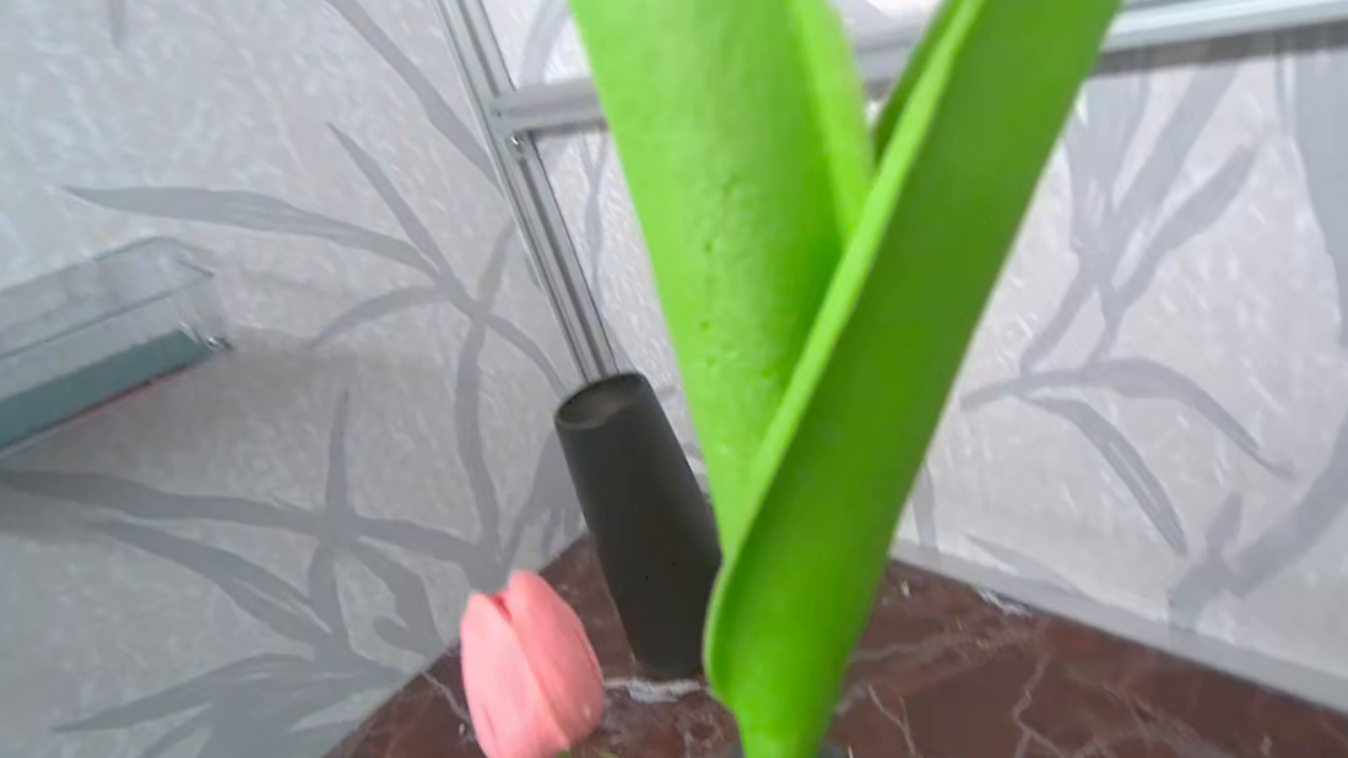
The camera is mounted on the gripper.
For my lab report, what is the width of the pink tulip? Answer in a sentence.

The width of the pink tulip is 0.034 m.

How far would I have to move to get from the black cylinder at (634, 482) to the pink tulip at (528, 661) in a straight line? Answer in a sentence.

The segment joining the black cylinder at (634, 482) and the pink tulip at (528, 661) has a length of 0.376 m.

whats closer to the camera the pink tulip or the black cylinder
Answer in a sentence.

Between the black cylinder and the pink tulip, the nearer to the camera turns out to be the pink tulip.

